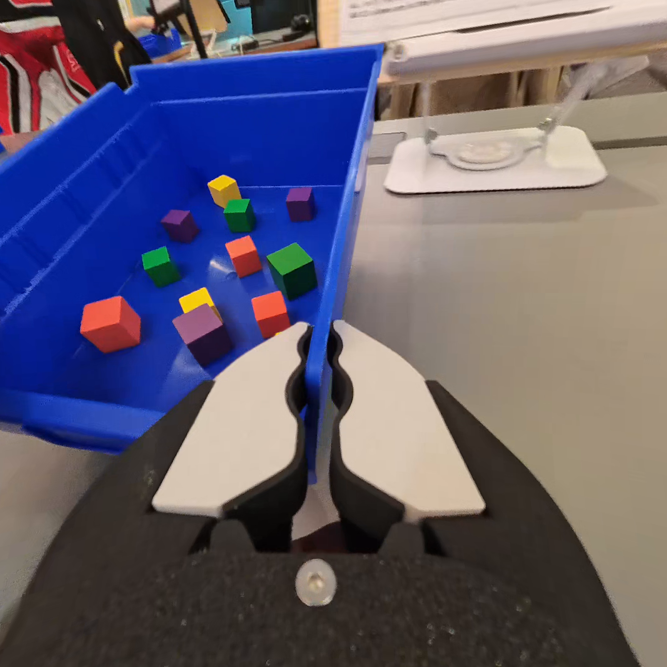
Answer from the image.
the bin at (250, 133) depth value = 30.9 cm.
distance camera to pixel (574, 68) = 186.9 cm.
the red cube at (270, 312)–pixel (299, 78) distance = 19.8 cm.
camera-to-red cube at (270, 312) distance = 21.4 cm.
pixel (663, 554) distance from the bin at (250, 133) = 38.7 cm.
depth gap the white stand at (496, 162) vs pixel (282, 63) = 14.0 cm.
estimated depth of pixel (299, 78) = 27.5 cm.
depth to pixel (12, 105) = 91.1 cm.
